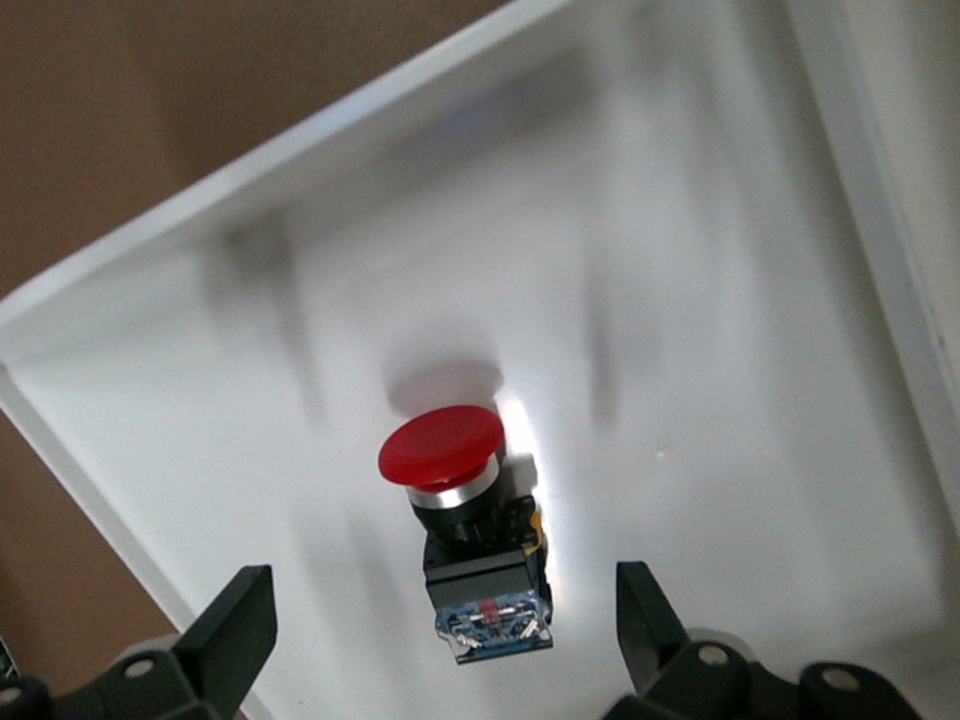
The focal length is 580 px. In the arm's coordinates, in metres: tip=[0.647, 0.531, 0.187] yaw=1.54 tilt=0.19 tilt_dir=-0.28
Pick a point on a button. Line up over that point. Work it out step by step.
Button: at (458, 525)
Going straight down, the gripper lands at: (449, 545)
Error right in the image ≈ 0.003 m
Error up in the image ≈ 0.009 m
Image right, in the arm's axes = (cos(yaw), sin(yaw)) = (cos(1.54), sin(1.54)) = (0.031, 1.000)
Image up, in the arm's axes = (-sin(yaw), cos(yaw)) = (-1.000, 0.031)
Move = error right · image right + error up · image up = 0.003 · (0.031, 1.000) + 0.009 · (-1.000, 0.031) = (-0.009, 0.003) m
Target = tip + move = (0.647, 0.531) + (-0.009, 0.003) = (0.638, 0.534) m
Distance to move = √((-0.009)² + 0.003²) = 0.009 m
Lined up to begin with (within 0.02 m)? 0.009 < 0.02, so yes
